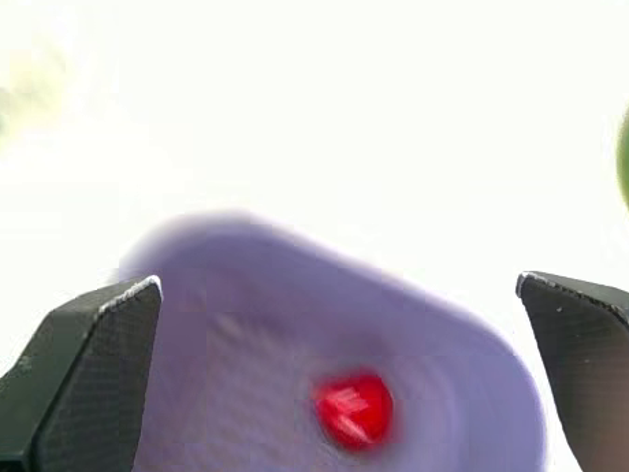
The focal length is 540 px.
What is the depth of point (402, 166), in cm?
27.2
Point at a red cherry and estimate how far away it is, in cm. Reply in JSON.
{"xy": [353, 404], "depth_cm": 21.0}
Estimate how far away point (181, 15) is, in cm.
27.1
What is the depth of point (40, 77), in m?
0.243
